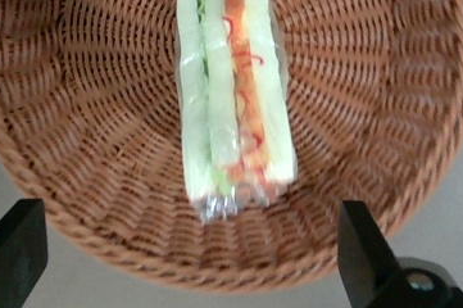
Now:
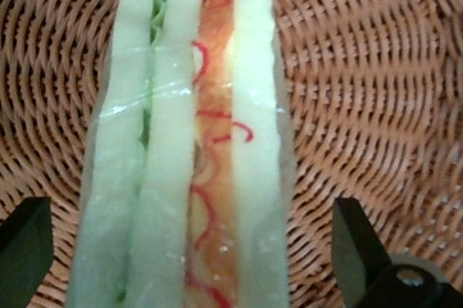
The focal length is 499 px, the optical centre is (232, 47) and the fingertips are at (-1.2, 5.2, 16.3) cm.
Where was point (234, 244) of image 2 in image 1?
[259, 111]
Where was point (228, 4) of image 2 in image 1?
out of view
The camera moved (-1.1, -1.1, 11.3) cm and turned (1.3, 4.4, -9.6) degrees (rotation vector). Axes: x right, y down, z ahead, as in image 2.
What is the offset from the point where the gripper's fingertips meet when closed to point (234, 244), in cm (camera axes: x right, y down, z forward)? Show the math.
In image 1: (259, 111)
Lens distortion: small
With the camera's turn undone = (259, 111) rotated by (-1.3, -4.4, 9.6) degrees = (209, 123)
Disparity in y = 123 - 244 = -121 px
Pixels from centre = 123 - 47 = 76 px
Depth = (focal length * move down - pixels from centre * move ahead) / disparity = (499 * (-1.1) - 76 * 11.3) / (-121) = (-548.9 - 858.8) / (-121) = -1407.7 / (-121) = 11.6 cm
Right of the camera = (x - centre x) * depth / focal length = (234 - 232) * 11.6 / 499 = 0.0 cm
Down from the camera = (y - centre y) * depth / focal length = (244 - 47) * 11.6 / 499 = 4.6 cm
From the fingertips = (right, down, depth) - fingertips = (0.0, 4.6, 11.6) - (-1.2, 5.2, 16.3) = (1.2, -0.6, -4.7) cm
Would the fingertips close on that exact spot? maybe
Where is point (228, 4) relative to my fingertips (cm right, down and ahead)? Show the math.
In image 1: out of view, so can't triangulate
Depth by eye ~ 15.7 cm
Right of the camera = (x - centre x) * depth / focal length = (228 - 232) * 15.7 / 499 = -0.1 cm
Down from the camera = (y - centre y) * depth / focal length = (4 - 47) * 15.7 / 499 = -1.4 cm
From the fingertips = (right, down, depth) - fingertips = (-0.1, -1.4, 15.7) - (-1.2, 5.2, 16.3) = (1.1, -6.6, -0.6) cm
Would the fingertips close on that exact spot? no
